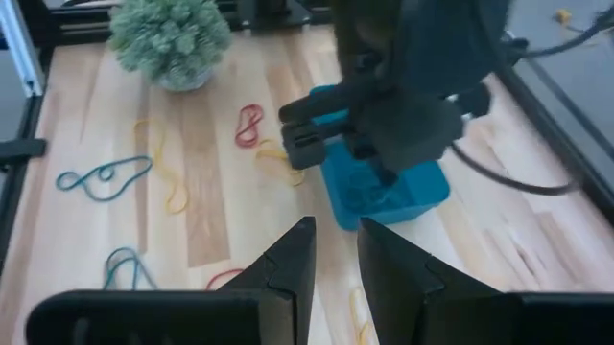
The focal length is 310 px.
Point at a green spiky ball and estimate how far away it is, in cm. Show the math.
Position in the image: (169, 39)
Edges: (109, 44), (228, 44)
Size in the image = 228 − 109 = 119 px
True size ≈ 14.2 cm
Distance from the camera = focal length × true size / size in the image = 310 × 14.2 / 119 = 37.0 cm
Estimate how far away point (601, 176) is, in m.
0.433
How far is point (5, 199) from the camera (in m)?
0.363
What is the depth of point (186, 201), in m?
0.380
